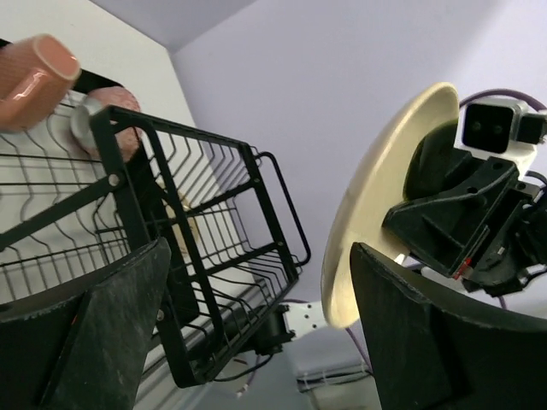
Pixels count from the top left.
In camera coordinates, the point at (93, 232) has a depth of 0.467 metres.
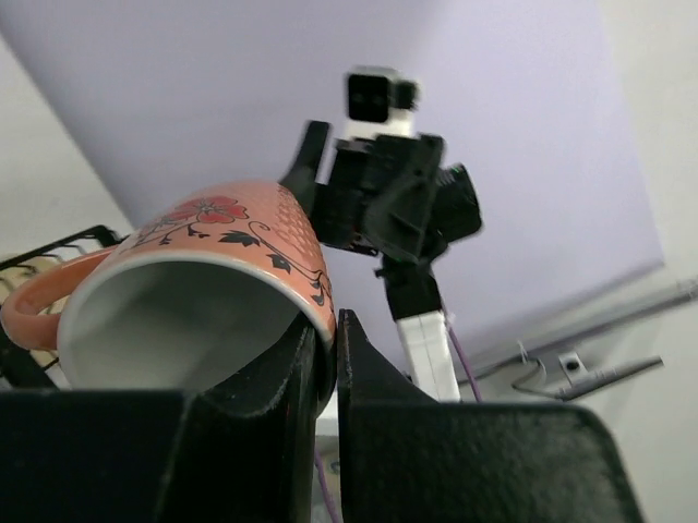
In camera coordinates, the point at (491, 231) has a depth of 0.817 metres.
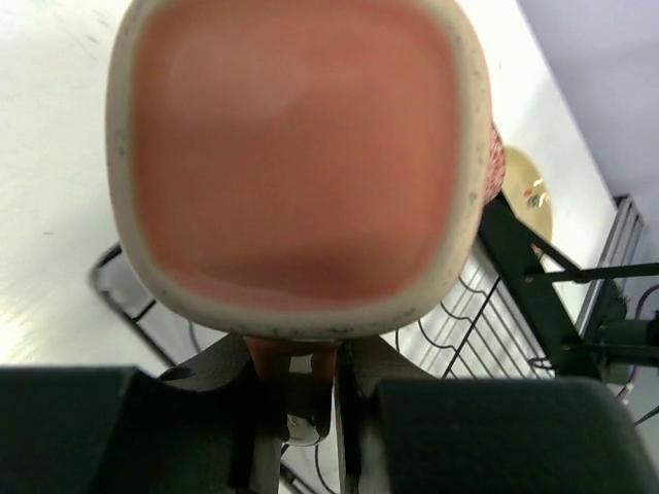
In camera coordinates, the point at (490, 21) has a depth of 0.515 metres.
